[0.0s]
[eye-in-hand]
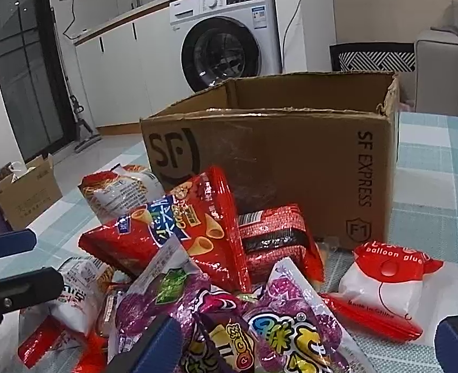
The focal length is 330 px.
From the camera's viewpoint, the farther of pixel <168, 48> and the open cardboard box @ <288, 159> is pixel <168, 48>.
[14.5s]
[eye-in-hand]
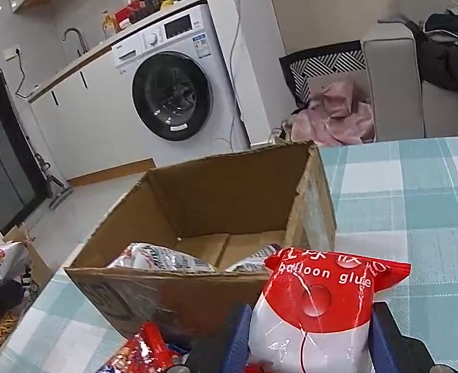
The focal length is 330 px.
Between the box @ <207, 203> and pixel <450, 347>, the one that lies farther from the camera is the box @ <207, 203>.
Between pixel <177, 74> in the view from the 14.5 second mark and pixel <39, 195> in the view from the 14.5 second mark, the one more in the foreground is pixel <177, 74> in the view from the 14.5 second mark.
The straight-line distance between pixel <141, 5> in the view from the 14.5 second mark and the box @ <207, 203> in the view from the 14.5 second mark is two hundred twenty-eight centimetres.
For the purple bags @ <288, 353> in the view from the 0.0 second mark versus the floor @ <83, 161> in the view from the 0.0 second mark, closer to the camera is the purple bags.
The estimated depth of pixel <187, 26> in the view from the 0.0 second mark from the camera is one hundred ninety-nine centimetres.
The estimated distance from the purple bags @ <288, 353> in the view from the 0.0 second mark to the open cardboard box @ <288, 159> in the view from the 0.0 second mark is thirteen centimetres.
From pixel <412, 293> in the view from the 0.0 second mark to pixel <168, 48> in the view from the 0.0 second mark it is two hundred thirty-five centimetres.
